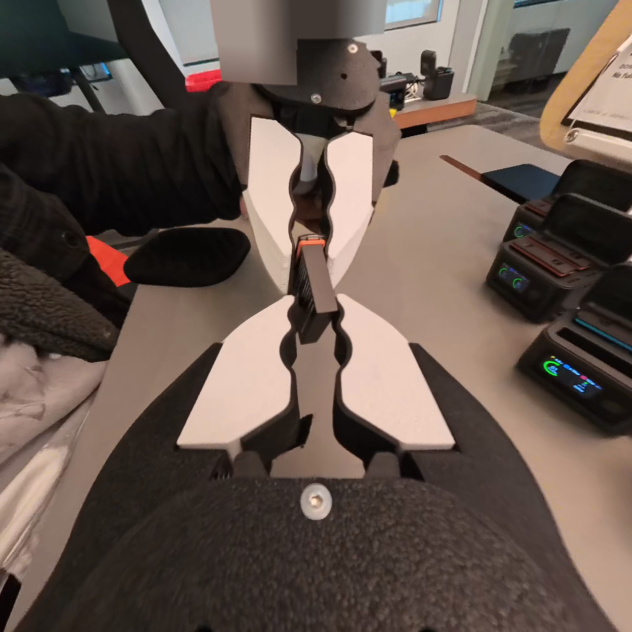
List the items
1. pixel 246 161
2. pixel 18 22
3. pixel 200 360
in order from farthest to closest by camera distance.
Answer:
pixel 18 22, pixel 246 161, pixel 200 360

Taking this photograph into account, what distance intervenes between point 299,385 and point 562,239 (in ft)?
0.954

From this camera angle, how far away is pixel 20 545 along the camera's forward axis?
0.184 m

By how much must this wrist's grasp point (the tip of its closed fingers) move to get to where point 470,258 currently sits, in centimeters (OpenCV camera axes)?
(19.5, -6.4, 19.1)

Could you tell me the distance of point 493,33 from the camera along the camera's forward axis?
2904mm

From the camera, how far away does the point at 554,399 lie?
8.26 inches

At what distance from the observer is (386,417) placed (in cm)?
6.9

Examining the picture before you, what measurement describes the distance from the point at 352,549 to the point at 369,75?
0.201 metres

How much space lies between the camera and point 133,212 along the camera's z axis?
1.040 ft

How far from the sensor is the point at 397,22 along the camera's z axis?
2.953m

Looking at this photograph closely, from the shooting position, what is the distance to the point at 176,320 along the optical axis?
322mm

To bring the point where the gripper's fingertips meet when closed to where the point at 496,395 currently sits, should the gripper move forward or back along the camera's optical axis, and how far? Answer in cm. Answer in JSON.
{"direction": "forward", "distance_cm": 7.3}

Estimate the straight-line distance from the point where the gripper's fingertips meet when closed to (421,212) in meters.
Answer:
0.362

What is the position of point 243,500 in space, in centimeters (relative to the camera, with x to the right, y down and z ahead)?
(-1.4, 3.4, 5.0)

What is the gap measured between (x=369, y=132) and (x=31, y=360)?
316mm

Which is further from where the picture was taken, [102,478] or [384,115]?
[384,115]

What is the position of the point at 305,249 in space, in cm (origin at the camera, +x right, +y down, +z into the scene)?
(-0.5, -3.2, 12.6)

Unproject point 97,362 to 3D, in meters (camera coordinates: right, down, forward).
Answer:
(-0.239, 0.051, 0.290)

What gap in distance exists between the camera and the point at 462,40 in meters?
3.057

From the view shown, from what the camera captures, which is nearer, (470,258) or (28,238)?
(28,238)

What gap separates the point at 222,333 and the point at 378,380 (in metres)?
0.253

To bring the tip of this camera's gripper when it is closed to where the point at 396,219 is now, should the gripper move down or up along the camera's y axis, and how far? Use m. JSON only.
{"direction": "up", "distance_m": 0.144}

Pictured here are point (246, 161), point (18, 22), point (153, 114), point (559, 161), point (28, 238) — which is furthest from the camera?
point (18, 22)

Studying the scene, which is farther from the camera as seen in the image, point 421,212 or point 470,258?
point 421,212

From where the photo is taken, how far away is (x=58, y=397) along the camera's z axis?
0.229m

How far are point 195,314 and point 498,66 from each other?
4863 millimetres

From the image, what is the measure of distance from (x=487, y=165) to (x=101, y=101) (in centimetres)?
376.7
